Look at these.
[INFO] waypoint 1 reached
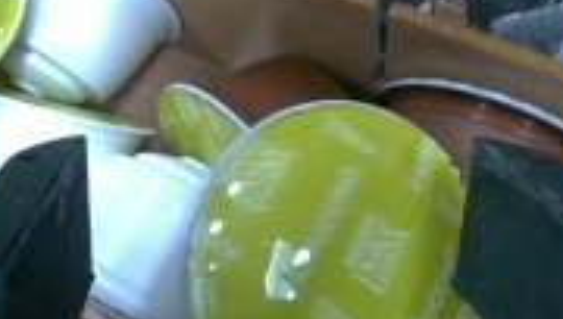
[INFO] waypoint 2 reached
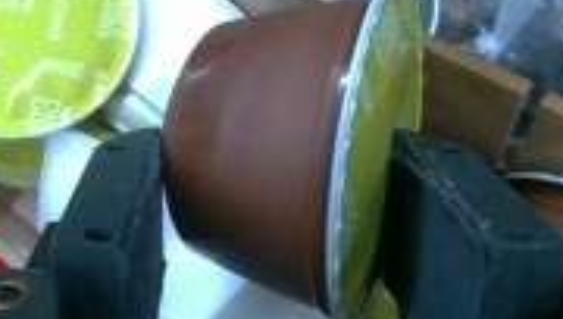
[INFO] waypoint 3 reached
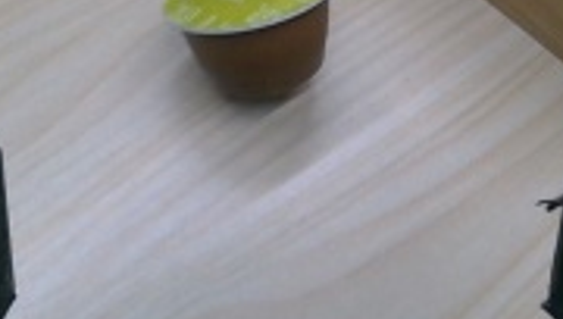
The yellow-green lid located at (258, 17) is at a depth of 18.9 centimeters.
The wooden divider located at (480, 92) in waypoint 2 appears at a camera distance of 12.1 centimeters.
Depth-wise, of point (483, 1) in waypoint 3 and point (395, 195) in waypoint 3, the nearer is point (395, 195) in waypoint 3.
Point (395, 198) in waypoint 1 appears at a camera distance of 10.6 centimeters.
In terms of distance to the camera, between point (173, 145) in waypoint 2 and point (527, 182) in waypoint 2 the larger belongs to point (527, 182) in waypoint 2.
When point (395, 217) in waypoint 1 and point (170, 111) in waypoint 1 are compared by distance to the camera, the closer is point (395, 217) in waypoint 1.
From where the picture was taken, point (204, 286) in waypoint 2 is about 12.5 centimeters away.
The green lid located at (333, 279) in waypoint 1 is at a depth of 9.9 centimeters.
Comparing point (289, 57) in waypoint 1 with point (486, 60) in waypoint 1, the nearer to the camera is point (486, 60) in waypoint 1.
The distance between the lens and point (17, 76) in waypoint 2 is 12.7 centimeters.
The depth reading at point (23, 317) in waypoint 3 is 18.1 centimeters.
